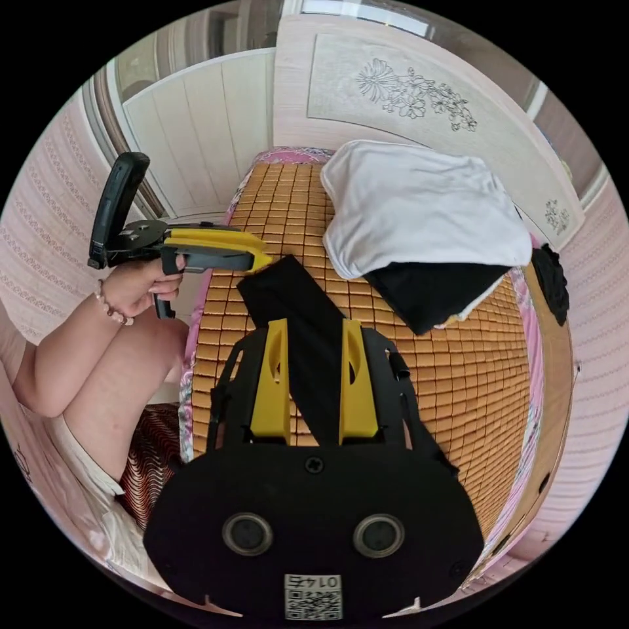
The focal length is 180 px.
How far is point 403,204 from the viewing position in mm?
187

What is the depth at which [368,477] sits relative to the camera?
4.0cm

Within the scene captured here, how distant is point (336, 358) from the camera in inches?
10.89

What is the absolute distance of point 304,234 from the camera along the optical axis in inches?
13.70

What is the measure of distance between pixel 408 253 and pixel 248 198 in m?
0.385

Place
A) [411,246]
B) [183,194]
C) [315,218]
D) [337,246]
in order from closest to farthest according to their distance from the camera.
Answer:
[411,246] < [337,246] < [315,218] < [183,194]

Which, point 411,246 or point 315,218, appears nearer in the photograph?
point 411,246

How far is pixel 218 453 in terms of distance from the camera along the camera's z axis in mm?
44

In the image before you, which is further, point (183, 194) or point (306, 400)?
point (183, 194)

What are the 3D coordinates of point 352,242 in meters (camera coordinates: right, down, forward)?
(0.049, -0.106, 0.239)

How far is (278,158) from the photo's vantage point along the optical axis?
42.7 centimetres

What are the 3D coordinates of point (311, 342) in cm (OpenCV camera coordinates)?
(-0.8, 3.5, 28.0)

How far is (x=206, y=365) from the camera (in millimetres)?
263

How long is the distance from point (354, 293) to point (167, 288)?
11.56 inches

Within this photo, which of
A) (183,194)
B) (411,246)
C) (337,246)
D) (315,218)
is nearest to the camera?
(411,246)

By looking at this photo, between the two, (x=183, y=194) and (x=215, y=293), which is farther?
(x=183, y=194)

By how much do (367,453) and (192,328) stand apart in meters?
0.334

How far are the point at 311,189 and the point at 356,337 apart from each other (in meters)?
0.443

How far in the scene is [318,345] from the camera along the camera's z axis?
0.279 metres

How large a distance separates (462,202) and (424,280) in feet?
0.400

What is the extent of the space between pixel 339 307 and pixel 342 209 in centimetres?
15.8

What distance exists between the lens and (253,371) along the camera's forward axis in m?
0.079

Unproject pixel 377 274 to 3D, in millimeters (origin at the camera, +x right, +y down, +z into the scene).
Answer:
(92, -69, 267)
